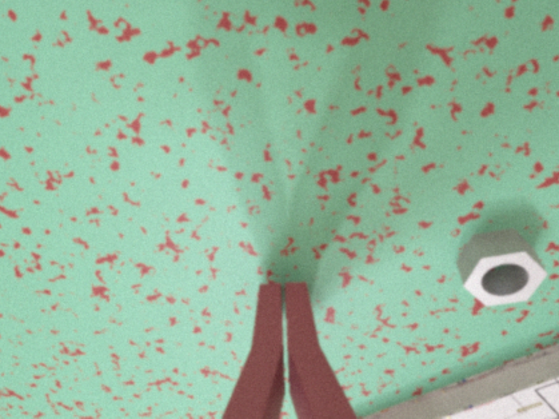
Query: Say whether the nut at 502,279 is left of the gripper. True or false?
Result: False.
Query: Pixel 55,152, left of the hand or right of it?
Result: Left.
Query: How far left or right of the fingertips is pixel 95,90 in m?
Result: Left 0.048 meters.
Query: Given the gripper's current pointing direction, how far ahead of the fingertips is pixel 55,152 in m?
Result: 0.011 meters.
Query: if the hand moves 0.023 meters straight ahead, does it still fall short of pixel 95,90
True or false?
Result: False.
